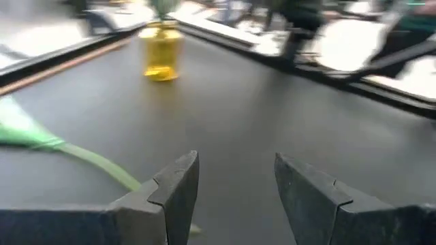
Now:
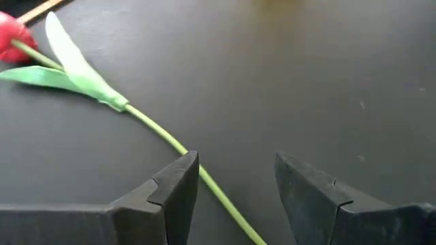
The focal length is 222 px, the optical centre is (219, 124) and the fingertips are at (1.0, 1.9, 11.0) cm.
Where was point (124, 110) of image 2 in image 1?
[56, 149]
